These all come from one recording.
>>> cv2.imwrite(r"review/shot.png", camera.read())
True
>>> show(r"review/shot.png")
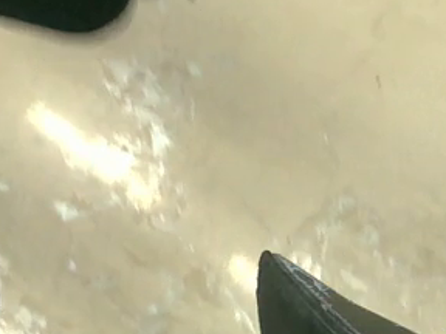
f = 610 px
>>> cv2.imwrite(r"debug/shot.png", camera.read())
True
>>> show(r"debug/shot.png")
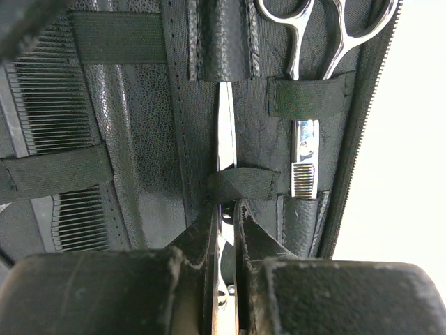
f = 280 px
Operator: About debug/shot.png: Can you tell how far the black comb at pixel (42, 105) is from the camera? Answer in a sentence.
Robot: The camera is 10.2 centimeters from the black comb at pixel (42, 105).
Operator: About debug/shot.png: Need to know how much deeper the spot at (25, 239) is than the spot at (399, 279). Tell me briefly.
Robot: About 9.3 centimeters.
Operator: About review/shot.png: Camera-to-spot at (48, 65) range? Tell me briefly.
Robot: 55.5 centimeters.
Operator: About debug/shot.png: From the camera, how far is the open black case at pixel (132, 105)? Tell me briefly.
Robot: 11.3 centimeters from the camera.
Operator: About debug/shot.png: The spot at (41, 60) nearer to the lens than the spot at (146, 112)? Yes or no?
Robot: yes
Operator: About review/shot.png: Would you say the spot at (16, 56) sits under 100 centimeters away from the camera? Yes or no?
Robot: yes
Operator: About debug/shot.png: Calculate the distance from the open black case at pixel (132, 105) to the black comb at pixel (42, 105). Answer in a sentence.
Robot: It comes to 3.3 centimeters.
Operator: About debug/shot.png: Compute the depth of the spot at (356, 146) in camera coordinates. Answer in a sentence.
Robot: I'd estimate 13.5 centimeters.
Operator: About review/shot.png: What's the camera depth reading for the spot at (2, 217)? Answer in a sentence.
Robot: Its depth is about 50.8 centimeters.
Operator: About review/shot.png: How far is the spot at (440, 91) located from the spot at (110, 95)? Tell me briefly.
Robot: Roughly 28.0 centimeters in a straight line.
